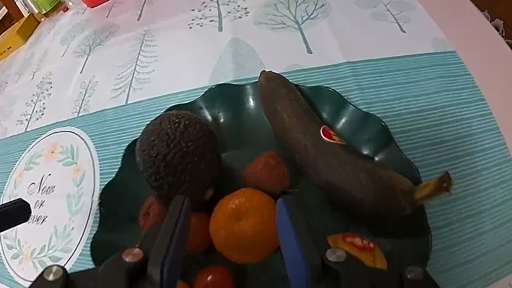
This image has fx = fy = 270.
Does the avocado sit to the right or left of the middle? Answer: left
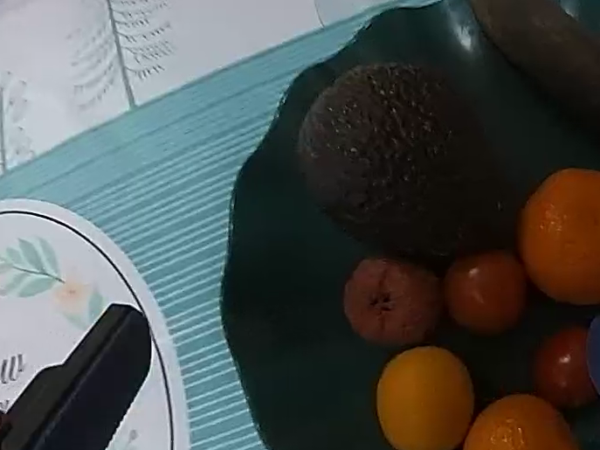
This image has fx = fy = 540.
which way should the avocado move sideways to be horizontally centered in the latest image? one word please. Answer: left
